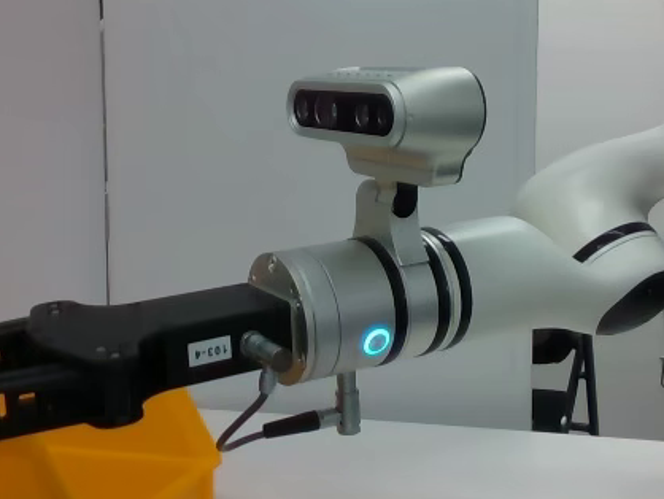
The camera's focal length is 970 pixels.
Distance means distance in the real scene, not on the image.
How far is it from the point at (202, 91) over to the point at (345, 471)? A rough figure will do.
Measured in 3D, the distance from the point at (202, 91) to the point at (345, 471) is 38 centimetres.
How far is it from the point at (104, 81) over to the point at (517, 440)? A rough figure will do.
Measured in 3D, the distance from the point at (104, 81) to the point at (517, 440) is 50 centimetres.
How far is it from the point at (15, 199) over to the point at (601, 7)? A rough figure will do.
Measured in 3D, the distance from the point at (15, 199) to the point at (601, 7) is 199 centimetres.
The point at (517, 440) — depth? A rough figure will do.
The depth at the point at (517, 440) is 80 centimetres.
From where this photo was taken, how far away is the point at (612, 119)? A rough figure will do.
Judging by eye, the point at (612, 119) is 246 centimetres from the camera.
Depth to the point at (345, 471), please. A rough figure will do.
The point at (345, 471) lies at roughly 73 centimetres from the camera.
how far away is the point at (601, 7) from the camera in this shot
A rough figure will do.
The point at (601, 7) lies at roughly 243 centimetres from the camera.
